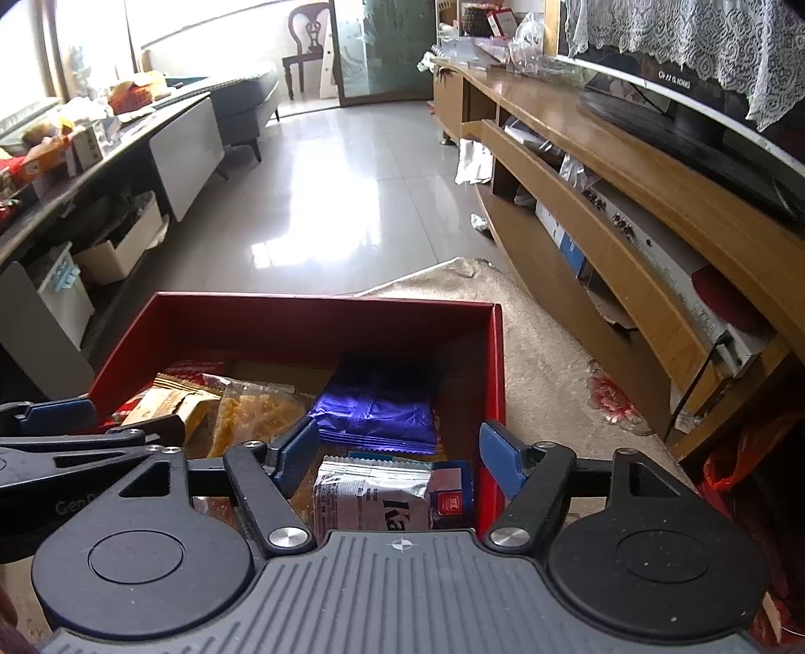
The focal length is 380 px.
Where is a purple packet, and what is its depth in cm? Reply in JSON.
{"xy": [376, 403], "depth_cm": 21.2}
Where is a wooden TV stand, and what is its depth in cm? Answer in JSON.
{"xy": [700, 202], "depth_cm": 25.7}
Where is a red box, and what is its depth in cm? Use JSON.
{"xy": [300, 337], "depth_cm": 26.3}
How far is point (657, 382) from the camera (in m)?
0.43
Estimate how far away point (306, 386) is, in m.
0.27
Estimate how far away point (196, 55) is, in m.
2.20
